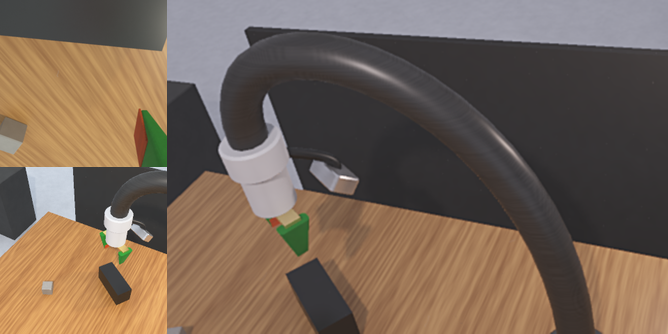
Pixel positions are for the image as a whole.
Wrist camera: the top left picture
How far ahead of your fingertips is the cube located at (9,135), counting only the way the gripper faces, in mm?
138 millimeters
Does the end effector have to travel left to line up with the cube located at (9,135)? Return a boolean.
True
